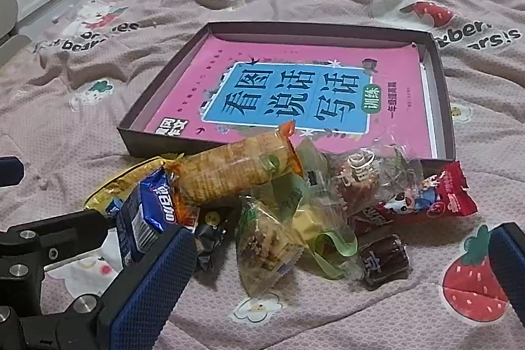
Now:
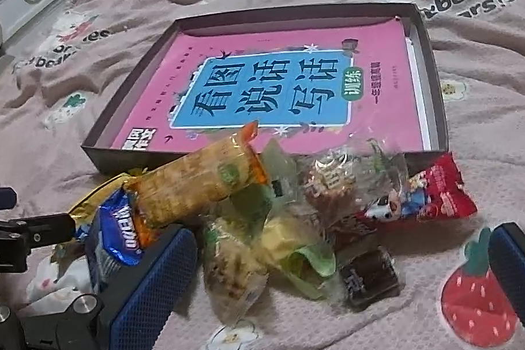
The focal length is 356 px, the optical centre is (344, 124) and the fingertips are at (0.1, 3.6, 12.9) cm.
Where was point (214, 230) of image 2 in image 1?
[254, 209]
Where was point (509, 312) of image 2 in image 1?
[501, 296]
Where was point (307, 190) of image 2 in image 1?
[339, 181]
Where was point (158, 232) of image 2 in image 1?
[195, 210]
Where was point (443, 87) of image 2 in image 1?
[451, 109]
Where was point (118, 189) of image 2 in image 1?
[157, 169]
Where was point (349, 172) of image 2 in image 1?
[375, 168]
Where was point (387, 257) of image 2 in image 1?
[400, 244]
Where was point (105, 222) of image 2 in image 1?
[145, 196]
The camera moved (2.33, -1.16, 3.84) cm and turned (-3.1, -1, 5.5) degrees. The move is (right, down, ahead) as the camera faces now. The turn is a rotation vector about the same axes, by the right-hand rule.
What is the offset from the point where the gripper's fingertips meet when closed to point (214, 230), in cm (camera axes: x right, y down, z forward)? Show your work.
Same point in image 1: (254, 209)
Lens distortion: too large to triangulate
Depth by eye ≈ 18.2 cm
Right of the camera ≈ -7.2 cm
Down from the camera ≈ 5.9 cm
Offset = (right, down, depth) - fingertips = (-7.2, 5.9, 18.2) - (0.1, 3.6, 12.9) = (-7.3, 2.3, 5.3) cm
If I closed now, would that point be between the fingertips? no
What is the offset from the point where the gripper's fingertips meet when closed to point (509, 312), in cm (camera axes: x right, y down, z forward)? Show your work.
Same point in image 1: (501, 296)
Lens distortion: too large to triangulate
Depth by eye ≈ 15.1 cm
Right of the camera ≈ 8.6 cm
Down from the camera ≈ 9.7 cm
Offset = (right, down, depth) - fingertips = (8.6, 9.7, 15.1) - (0.1, 3.6, 12.9) = (8.5, 6.1, 2.2) cm
If I closed now, would that point be between the fingertips? no
